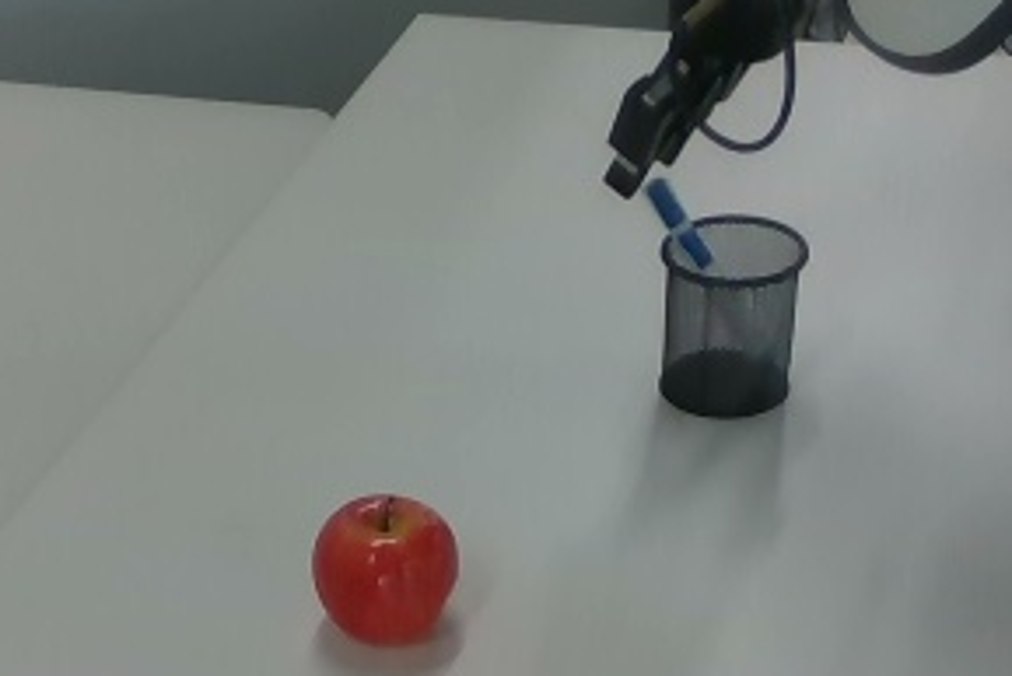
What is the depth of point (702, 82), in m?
1.243
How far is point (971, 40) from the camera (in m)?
1.026
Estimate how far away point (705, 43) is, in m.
1.206
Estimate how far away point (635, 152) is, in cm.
126.3
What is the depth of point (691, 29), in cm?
120.7
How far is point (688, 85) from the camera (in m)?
1.227
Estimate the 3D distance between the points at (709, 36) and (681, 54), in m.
0.022
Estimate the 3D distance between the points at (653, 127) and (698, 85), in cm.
4.3
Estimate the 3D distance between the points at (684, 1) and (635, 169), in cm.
11.9
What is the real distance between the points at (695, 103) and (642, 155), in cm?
4.2
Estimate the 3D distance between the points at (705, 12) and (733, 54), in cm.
3.0
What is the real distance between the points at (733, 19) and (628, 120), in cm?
8.6
